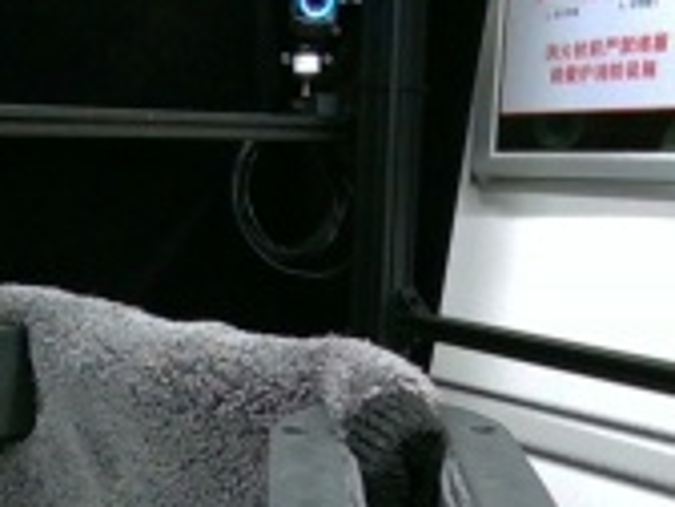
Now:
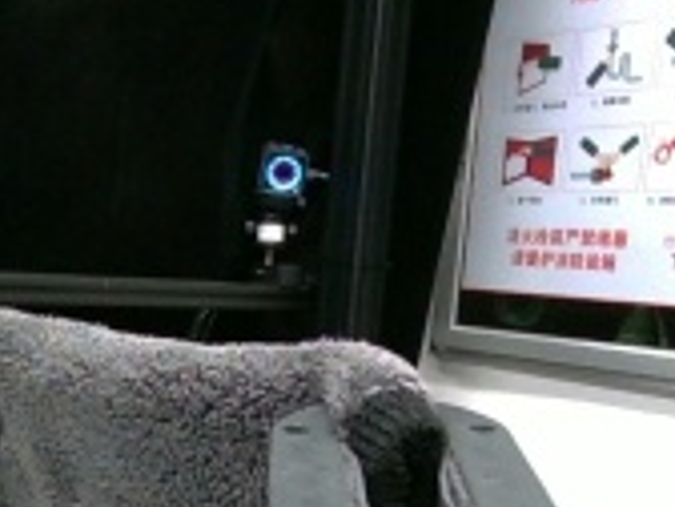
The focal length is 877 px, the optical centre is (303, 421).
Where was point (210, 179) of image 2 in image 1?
[244, 9]
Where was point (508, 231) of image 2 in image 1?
[546, 48]
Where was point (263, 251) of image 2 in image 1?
[300, 83]
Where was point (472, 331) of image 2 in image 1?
[512, 157]
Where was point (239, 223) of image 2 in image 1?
[274, 53]
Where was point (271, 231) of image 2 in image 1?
[306, 62]
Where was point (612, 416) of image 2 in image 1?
[655, 227]
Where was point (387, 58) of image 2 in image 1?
out of view
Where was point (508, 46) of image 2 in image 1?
out of view
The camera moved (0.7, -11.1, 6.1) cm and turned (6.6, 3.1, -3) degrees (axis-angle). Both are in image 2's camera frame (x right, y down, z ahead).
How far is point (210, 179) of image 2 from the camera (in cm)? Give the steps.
In image 1: (244, 9)
Lens distortion: small
Without the rotation = (244, 9) rotated by (-6.6, -3.1, 3) degrees = (218, 121)
Disparity in y = 121 - 179 = -58 px
Pixels from centre = 121 - 421 = -300 px
Depth = (focal length * move down - pixels from centre * move ahead) / disparity = (877 * (-11.1) - (-300) * 6.1) / (-58) = (-9734.7 - (-1830)) / (-58) = -7904.7 / (-58) = 136.3 cm
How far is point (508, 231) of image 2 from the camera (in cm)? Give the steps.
In image 1: (546, 48)
Lens distortion: small
Without the rotation = (546, 48) rotated by (-6.6, -3.1, 3) degrees = (503, 177)
Disparity in y = 177 - 231 = -54 px
Pixels from centre = 177 - 421 = -244 px
Depth = (focal length * move down - pixels from centre * move ahead) / disparity = (877 * (-11.1) - (-244) * 6.1) / (-54) = (-9734.7 - (-1488.4)) / (-54) = -8246.3 / (-54) = 152.7 cm
